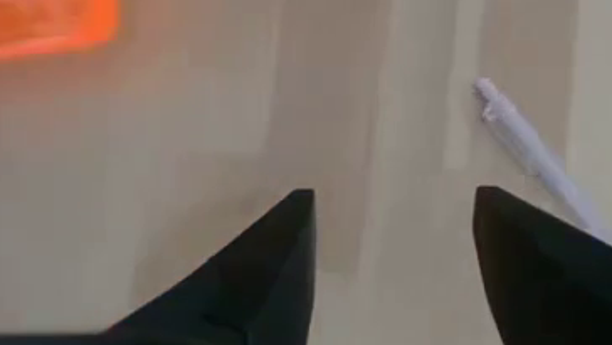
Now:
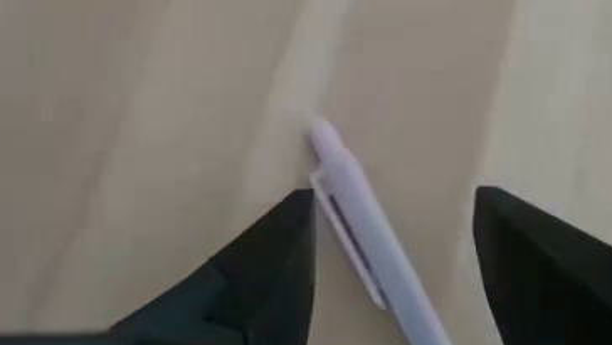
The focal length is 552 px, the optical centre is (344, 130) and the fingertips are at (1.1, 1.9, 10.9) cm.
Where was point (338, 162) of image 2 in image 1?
[497, 102]
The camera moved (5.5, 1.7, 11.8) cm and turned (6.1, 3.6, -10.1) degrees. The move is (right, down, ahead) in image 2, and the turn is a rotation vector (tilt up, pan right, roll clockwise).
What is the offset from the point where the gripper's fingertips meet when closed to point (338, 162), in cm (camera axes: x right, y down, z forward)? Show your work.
In image 1: (497, 102)
Lens distortion: small
With the camera's turn undone = (497, 102) rotated by (-6.1, -3.6, 10.1) degrees = (458, 184)
Shift in x = 458 - 338 = 120 px
Pixels from centre = 458 - 344 = 114 px
Depth = (focal length × move right - pixels from centre × move ahead) / shift = (552 × 5.5 - 114 × 11.8) / 120 = (3036 - 1345.2) / 120 = 1690.8 / 120 = 14.1 cm
Right of the camera = (x - centre x) × depth / focal length = (338 - 344) × 14.1 / 552 = -0.2 cm
Down from the camera = (y - centre y) × depth / focal length = (162 - 130) × 14.1 / 552 = 0.8 cm
From the fingertips = (right, down, depth) - fingertips = (-0.2, 0.8, 14.1) - (1.1, 1.9, 10.9) = (-1.3, -1.1, 3.2) cm
Between the fingers? no
